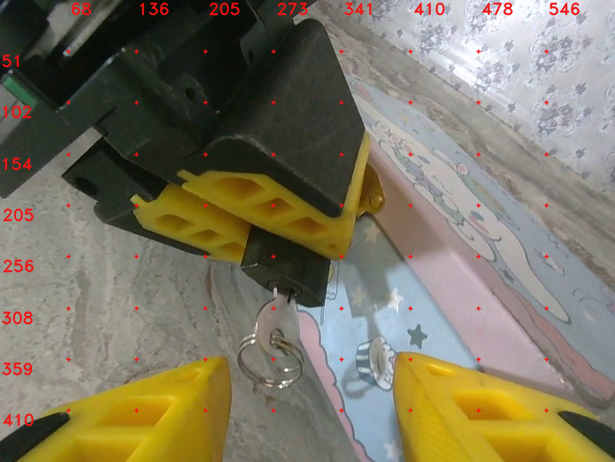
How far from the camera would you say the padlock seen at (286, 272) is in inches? Roughly 4.3 in.
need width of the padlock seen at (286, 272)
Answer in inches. 0.6 in
